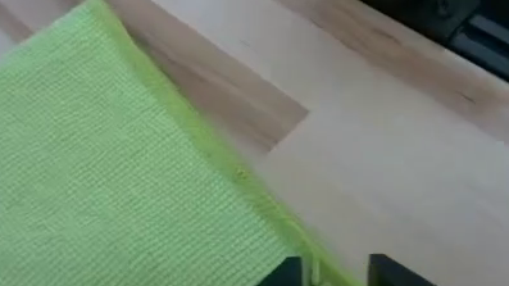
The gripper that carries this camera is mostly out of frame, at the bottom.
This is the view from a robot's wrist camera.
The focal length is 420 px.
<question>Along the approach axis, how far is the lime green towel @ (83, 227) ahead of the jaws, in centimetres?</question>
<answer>Approx. 2.3 centimetres</answer>
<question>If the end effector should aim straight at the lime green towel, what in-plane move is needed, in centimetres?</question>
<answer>Left 7.7 centimetres, then up 0.3 centimetres</answer>
